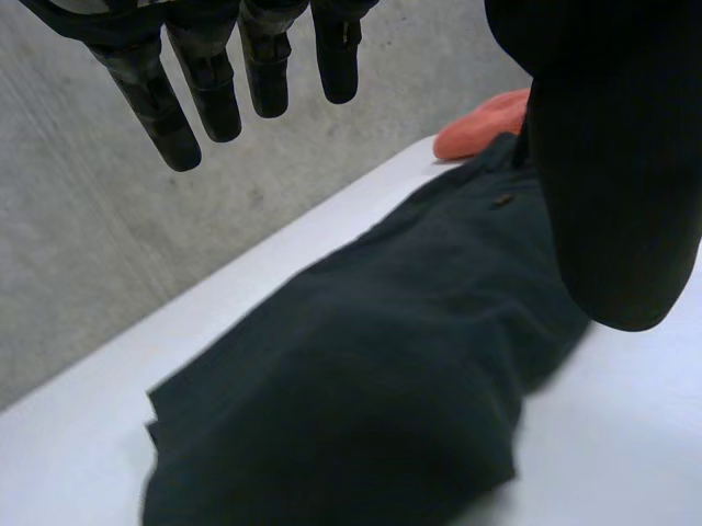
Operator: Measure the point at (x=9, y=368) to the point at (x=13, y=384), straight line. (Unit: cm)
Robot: 2.1 centimetres.
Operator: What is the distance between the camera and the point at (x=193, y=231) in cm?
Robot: 66.5 centimetres.
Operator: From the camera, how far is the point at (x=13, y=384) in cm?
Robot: 53.5 centimetres.
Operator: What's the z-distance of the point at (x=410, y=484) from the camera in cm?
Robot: 19.4 centimetres.
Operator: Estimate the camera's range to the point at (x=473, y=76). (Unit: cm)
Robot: 107.7 centimetres.
